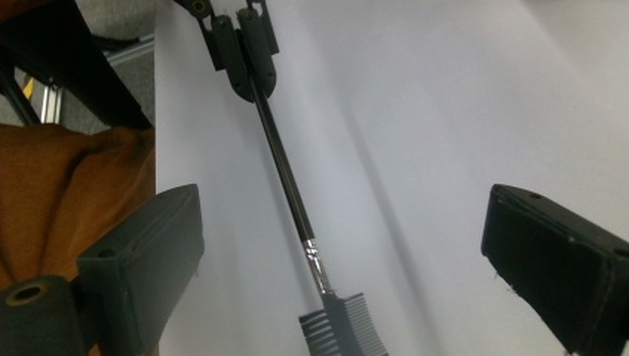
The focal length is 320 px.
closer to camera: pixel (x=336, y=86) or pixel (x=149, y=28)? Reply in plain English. Between pixel (x=336, y=86) and pixel (x=149, y=28), the one more in the foreground is pixel (x=336, y=86).
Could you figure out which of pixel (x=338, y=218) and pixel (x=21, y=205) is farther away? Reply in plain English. Given pixel (x=338, y=218) and pixel (x=21, y=205), the farther one from the lens is pixel (x=21, y=205).
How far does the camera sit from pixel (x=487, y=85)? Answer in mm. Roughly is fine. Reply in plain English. In this image, the depth of pixel (x=487, y=85) is roughly 205 mm.
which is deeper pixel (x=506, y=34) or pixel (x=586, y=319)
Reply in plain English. Of pixel (x=506, y=34) and pixel (x=586, y=319), the more distant from the viewpoint is pixel (x=506, y=34).
